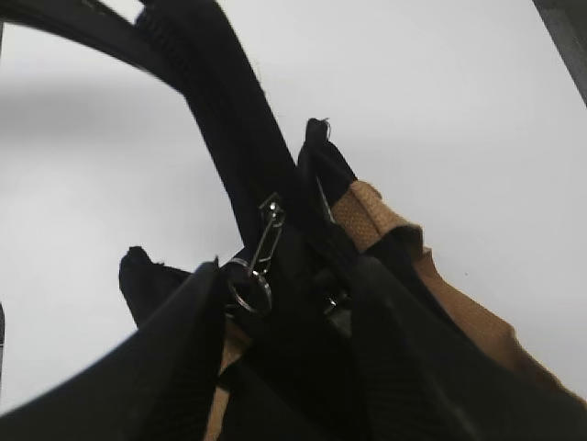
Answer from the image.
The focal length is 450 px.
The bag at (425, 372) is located 5.4 centimeters from the end effector's fingertips.
